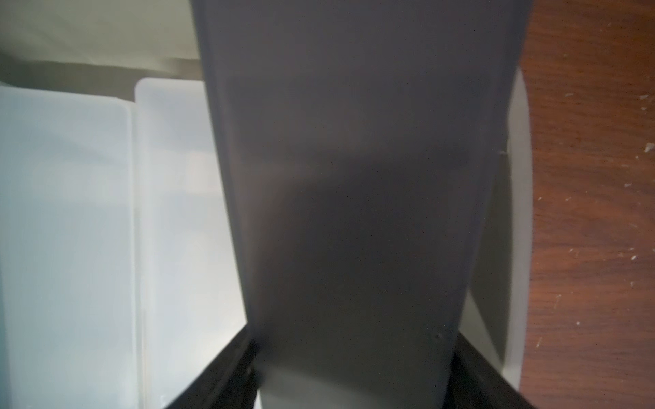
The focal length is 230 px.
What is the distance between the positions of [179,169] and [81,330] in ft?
0.356

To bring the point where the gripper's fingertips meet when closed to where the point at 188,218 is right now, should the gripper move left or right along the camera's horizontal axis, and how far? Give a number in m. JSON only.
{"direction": "left", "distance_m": 0.088}

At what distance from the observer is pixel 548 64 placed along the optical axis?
0.494ft

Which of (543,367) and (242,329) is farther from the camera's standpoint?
(543,367)

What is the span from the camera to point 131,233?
134 mm

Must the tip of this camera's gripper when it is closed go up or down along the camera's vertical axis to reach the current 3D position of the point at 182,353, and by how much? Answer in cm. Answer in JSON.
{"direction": "down", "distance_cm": 3.9}

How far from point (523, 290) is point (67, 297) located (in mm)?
233

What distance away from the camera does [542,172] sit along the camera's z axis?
156mm

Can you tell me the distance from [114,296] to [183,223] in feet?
0.195

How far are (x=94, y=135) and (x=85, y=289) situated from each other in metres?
0.084

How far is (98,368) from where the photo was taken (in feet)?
0.463

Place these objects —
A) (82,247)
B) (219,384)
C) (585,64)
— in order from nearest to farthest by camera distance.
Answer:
1. (219,384)
2. (82,247)
3. (585,64)

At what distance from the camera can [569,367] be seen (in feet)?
0.552

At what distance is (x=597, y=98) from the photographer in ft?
0.503

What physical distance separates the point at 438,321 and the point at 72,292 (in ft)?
0.637

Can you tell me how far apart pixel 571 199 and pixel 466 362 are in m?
0.164

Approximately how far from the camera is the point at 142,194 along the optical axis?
13.1 cm

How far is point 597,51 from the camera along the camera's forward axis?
0.151m

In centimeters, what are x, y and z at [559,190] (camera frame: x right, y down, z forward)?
(15.4, -1.0, 15.7)

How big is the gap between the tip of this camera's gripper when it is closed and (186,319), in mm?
110

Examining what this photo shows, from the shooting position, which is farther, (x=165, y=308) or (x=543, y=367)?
(x=543, y=367)

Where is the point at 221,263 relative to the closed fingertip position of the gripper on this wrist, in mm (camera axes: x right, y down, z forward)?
(-72, -17, 49)

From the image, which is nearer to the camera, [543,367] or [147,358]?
[147,358]

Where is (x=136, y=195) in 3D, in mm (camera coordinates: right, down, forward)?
(-113, -5, 131)

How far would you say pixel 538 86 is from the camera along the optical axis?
151 millimetres

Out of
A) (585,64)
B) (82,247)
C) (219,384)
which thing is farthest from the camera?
(585,64)

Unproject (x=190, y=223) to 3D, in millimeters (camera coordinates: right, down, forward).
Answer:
(-86, 10, 138)
